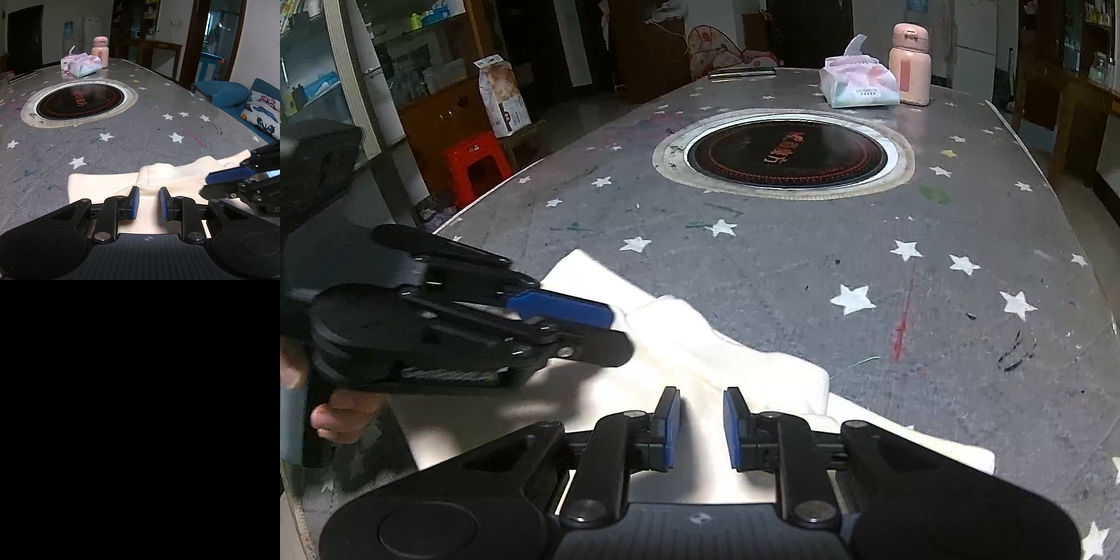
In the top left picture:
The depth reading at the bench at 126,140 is 25.7 centimeters.
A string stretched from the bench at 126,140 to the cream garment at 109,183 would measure 9.7 centimeters.
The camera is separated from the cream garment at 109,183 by 17.3 centimeters.
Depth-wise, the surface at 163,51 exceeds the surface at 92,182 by 235.5 centimeters.
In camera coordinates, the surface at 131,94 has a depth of 42.4 centimeters.
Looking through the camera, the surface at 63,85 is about 47.8 centimeters away.
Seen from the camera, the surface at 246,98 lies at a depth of 131.2 centimeters.
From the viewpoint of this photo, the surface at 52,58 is 355.9 centimeters away.
